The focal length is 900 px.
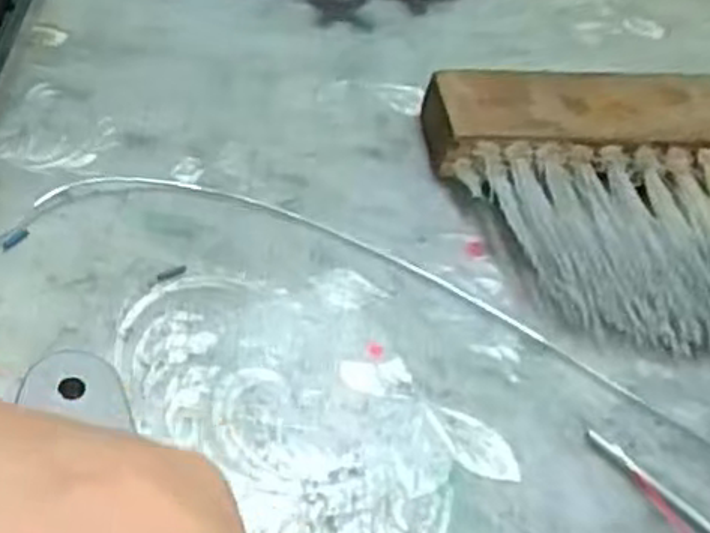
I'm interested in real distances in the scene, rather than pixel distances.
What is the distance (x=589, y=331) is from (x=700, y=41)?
0.183 metres

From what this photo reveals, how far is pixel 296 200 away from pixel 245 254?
3.4 cm

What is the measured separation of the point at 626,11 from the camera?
1.450ft

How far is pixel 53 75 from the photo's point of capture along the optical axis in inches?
13.82

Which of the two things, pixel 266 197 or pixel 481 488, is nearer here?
pixel 481 488

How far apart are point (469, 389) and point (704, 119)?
14.1cm

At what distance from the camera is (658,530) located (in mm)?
287

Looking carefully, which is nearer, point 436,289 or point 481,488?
point 481,488

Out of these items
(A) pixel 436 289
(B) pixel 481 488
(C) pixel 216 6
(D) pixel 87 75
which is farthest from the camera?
(C) pixel 216 6

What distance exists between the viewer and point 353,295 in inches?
12.40

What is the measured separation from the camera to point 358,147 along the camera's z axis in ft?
1.168

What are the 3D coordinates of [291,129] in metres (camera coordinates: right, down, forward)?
(-0.026, -0.054, 0.356)

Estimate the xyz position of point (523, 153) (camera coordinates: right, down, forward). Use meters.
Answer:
(0.055, -0.041, 0.344)

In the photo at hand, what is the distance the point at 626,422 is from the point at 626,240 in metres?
0.061

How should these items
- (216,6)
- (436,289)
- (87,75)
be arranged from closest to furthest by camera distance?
1. (436,289)
2. (87,75)
3. (216,6)

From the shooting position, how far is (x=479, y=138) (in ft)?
1.120

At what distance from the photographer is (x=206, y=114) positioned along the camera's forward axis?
0.359 m

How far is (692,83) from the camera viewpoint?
0.375 metres

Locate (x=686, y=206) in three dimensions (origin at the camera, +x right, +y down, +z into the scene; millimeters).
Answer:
(107, -22, 346)

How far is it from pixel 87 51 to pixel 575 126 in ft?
0.629

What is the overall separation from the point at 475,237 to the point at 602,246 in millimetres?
40

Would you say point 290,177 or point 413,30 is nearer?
point 290,177

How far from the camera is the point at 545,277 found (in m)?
0.323
